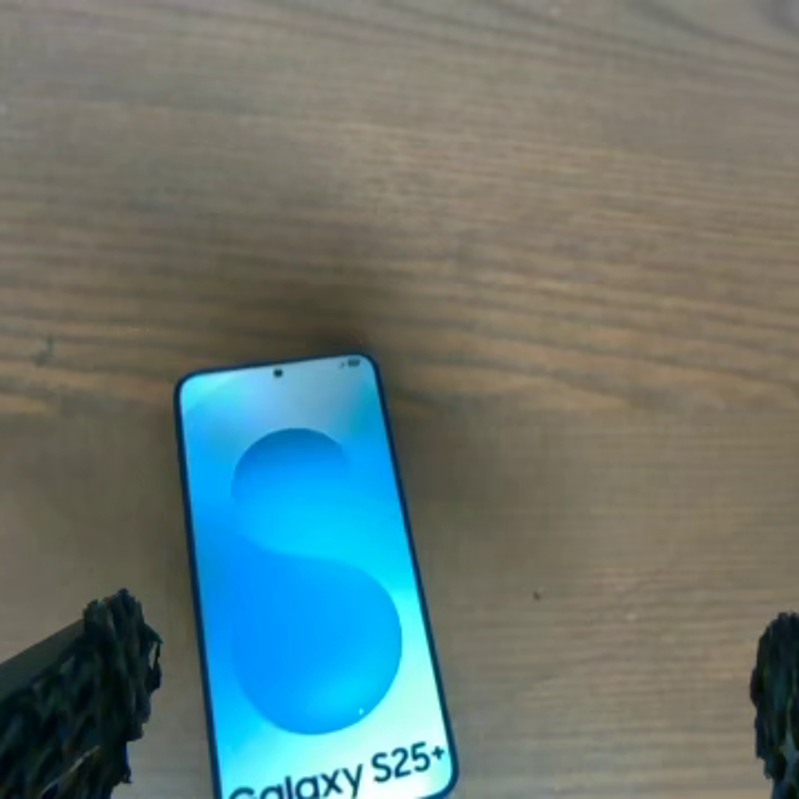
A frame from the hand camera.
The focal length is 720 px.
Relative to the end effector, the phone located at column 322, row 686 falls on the left.
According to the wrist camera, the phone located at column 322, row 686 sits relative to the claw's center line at 4 inches down.
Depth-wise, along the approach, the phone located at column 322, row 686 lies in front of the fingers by 4 inches.
